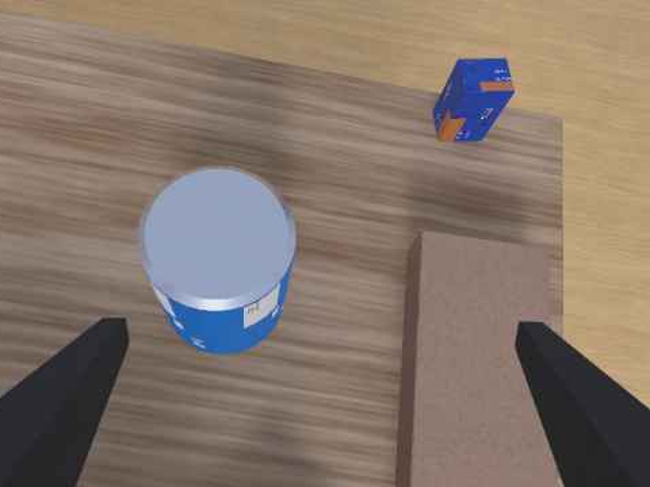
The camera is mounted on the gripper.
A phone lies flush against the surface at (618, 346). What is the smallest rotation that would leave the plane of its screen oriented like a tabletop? 0 degrees.
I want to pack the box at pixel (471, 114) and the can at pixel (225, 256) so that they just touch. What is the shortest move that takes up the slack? 15.4cm.
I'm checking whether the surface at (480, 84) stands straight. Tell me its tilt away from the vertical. 88 degrees.
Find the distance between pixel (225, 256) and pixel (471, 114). 21.9cm.
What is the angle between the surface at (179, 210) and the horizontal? 0 degrees.
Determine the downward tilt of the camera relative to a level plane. 68 degrees.
